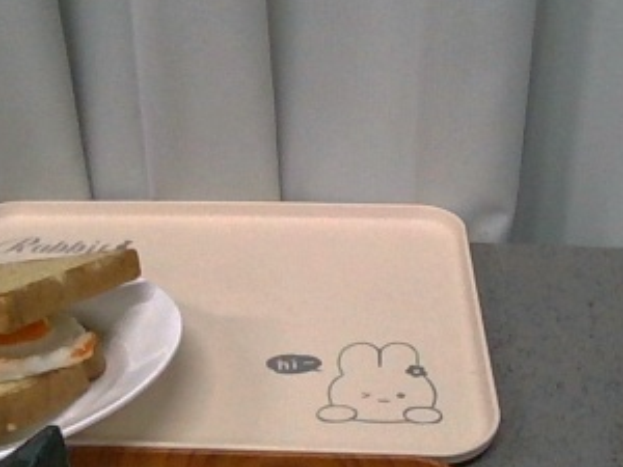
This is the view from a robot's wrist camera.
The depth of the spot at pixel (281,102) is 60 centimeters.
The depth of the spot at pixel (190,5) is 55 centimeters.
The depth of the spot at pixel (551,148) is 61 centimeters.
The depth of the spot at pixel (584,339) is 51 centimeters.
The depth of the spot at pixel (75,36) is 60 centimeters.
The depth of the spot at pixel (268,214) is 64 centimeters.
